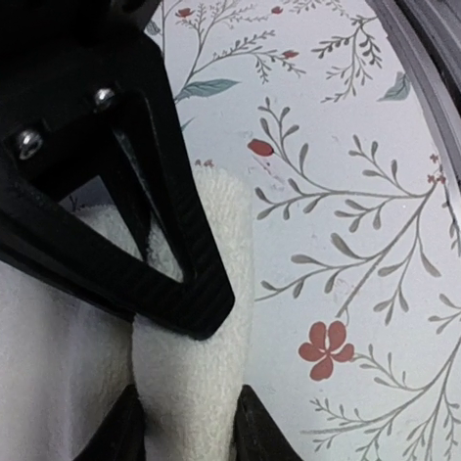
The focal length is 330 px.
The distance from the gripper fingertips to the towel at (x=7, y=371) is what (mm)? A rough figure will do. Tell me briefly.
=> The Euclidean distance from the gripper fingertips to the towel at (x=7, y=371) is 77 mm.
